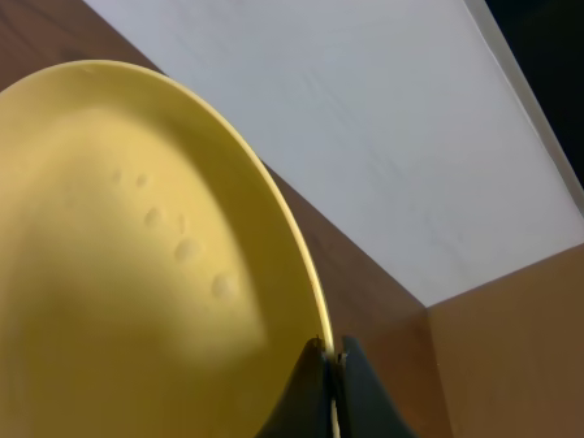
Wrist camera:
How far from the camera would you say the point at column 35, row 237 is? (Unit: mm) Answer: 152
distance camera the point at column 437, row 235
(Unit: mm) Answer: 735
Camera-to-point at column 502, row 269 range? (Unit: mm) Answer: 819
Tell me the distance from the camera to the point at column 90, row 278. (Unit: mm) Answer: 144
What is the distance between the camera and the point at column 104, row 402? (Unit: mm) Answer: 140
